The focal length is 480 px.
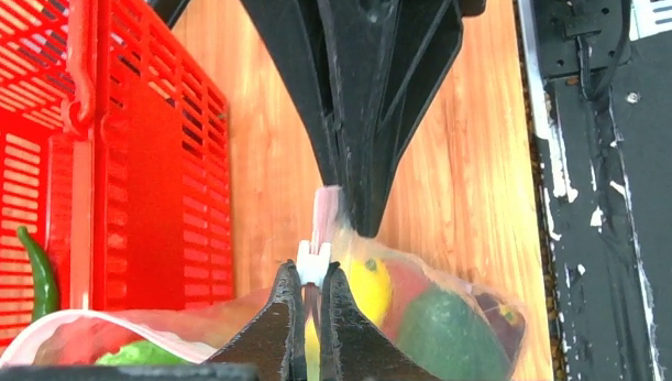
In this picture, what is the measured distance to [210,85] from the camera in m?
0.470

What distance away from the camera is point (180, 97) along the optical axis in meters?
0.405

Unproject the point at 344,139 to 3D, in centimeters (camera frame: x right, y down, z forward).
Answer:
(0.2, -1.5, 14.0)

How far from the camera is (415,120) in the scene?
166 mm

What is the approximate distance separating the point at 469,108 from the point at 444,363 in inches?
11.13

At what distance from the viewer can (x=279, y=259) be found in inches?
18.48

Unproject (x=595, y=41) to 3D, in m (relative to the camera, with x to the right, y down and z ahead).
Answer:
(0.222, -0.127, 0.420)

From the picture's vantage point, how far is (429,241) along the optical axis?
0.433 meters

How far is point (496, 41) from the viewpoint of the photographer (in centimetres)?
45.5

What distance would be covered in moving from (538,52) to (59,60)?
44.0cm

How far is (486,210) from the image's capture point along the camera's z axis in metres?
0.425

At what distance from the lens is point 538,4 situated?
44.3 cm

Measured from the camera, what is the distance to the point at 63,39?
1.371 feet

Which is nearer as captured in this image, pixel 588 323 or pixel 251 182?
pixel 588 323

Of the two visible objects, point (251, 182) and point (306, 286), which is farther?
point (251, 182)

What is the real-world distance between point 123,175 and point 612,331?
0.387 meters

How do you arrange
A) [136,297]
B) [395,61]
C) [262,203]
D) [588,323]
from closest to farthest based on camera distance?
[395,61] < [136,297] < [588,323] < [262,203]

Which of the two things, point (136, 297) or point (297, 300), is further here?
point (136, 297)

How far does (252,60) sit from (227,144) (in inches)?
3.97

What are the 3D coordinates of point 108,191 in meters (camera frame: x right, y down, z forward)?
(-0.134, 0.000, 0.274)

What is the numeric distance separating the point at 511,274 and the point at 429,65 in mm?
298

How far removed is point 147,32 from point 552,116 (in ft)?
1.129

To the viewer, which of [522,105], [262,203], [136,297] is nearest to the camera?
[136,297]
